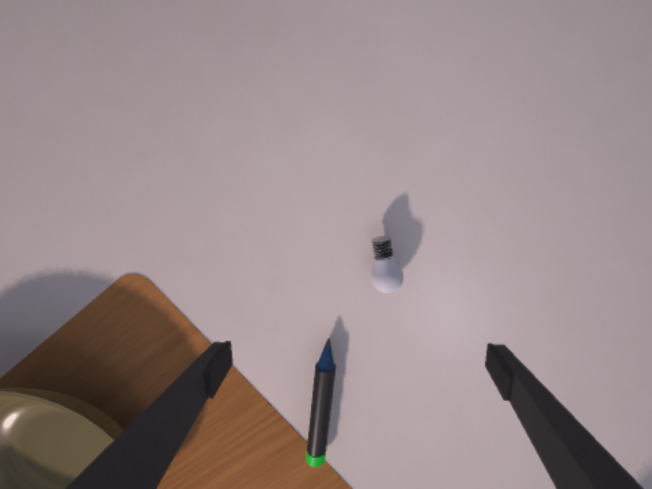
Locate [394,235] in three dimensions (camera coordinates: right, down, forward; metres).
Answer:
(0.044, -0.006, 0.225)

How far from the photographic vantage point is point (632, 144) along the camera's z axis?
193 millimetres

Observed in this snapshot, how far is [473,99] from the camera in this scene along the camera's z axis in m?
0.20

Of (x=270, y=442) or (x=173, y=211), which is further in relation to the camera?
(x=270, y=442)

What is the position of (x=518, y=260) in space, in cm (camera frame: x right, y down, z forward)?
(12.2, 1.0, 21.9)

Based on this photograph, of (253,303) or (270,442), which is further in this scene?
(270,442)

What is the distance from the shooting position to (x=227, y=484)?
0.29 meters

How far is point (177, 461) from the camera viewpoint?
290mm

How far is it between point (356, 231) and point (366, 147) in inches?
2.01

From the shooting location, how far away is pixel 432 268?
0.745 ft

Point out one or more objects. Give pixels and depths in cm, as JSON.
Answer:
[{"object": "bulb", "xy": [385, 266], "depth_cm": 21.3}, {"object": "marker", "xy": [321, 408], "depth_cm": 24.7}, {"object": "bowl", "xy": [14, 439], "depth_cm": 29.5}]

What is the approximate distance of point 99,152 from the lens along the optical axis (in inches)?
9.19

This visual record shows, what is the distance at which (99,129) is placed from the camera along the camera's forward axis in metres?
0.23

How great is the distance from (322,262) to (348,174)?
2.29 inches

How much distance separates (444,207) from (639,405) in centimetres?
20.2

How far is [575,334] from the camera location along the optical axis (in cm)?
22.7

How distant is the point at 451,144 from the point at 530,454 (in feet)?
0.76
